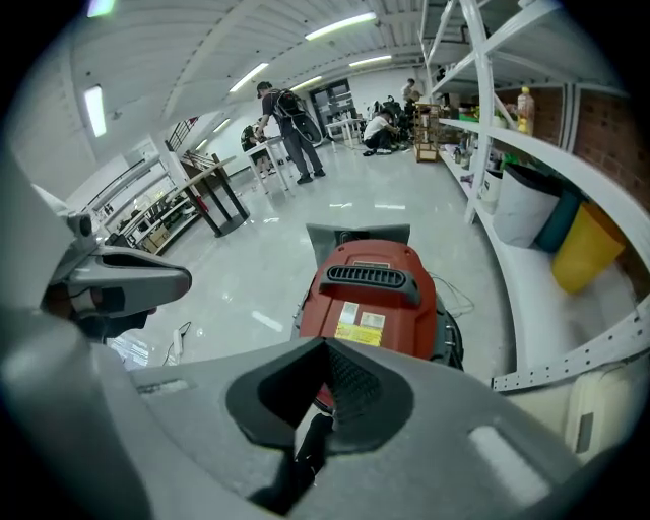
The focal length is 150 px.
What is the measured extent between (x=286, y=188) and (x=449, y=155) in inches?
85.27

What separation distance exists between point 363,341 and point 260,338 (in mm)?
659

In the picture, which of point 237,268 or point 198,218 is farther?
point 198,218

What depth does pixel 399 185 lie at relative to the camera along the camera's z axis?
1.351 m

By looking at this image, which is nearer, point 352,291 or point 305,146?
point 352,291

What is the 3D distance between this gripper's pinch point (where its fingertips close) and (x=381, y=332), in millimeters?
107

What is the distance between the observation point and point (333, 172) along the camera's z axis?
7.127 feet

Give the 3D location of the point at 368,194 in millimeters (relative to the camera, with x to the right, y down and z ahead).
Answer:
(391, -643, 1361)

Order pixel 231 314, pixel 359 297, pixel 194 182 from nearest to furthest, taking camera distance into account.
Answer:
1. pixel 359 297
2. pixel 231 314
3. pixel 194 182

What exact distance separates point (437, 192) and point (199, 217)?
459.1cm

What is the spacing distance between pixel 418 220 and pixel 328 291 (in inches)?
38.37

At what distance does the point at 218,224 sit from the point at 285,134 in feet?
5.359

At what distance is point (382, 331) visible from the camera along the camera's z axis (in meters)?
0.176

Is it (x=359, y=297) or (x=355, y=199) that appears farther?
(x=355, y=199)

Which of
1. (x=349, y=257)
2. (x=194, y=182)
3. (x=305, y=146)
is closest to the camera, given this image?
(x=349, y=257)

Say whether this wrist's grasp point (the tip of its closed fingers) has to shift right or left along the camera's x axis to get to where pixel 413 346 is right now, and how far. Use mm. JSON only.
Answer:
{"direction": "right", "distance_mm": 111}

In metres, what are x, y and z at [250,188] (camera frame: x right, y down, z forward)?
(-1.791, -1.732, 3.181)

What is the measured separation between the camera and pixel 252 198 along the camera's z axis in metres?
2.460

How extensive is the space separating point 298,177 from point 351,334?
9.594 ft

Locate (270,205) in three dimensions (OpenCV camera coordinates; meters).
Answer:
(-0.728, -0.734, 1.859)

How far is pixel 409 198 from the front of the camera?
1.135m

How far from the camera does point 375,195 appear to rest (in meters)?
1.306

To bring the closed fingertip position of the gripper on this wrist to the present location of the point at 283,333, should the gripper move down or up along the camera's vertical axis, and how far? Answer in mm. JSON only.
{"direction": "down", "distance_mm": 272}

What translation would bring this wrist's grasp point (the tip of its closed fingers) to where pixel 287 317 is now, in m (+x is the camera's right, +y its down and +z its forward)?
(-0.180, 0.212, 0.597)

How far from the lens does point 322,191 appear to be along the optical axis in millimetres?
1703

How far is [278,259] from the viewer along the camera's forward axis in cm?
103.1

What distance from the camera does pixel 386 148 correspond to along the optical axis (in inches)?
93.26
